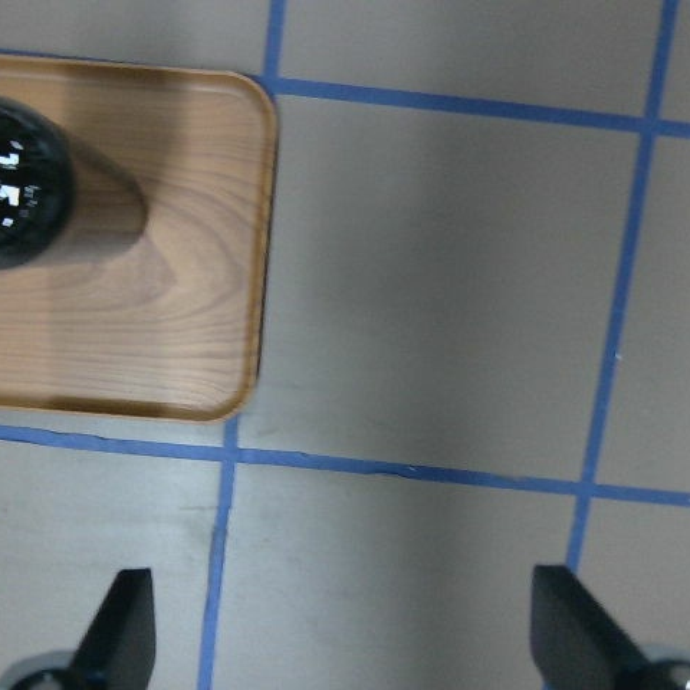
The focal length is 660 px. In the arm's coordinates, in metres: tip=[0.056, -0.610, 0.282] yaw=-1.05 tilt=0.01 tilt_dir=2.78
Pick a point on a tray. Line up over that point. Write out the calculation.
Tray: at (147, 331)
Where the gripper would land: (310, 385)
Gap right in the image ≈ -0.105 m
Gap up in the image ≈ 0.037 m
Image right, in the arm's axes = (cos(yaw), sin(yaw)) = (cos(-1.05), sin(-1.05)) = (0.498, -0.867)
Image up, in the arm's axes = (-sin(yaw), cos(yaw)) = (0.867, 0.498)
Move = gap right × image right + gap up × image up = -0.105 × (0.498, -0.867) + 0.037 × (0.867, 0.498) = (-0.020, 0.109) m
New position = tip + move = (0.056, -0.610) + (-0.020, 0.109) = (0.036, -0.501) m
Length of the move = √((-0.020)² + 0.109²) = 0.111 m
Lined up already (within 0.02 m)? 0.111 ≥ 0.02, so no
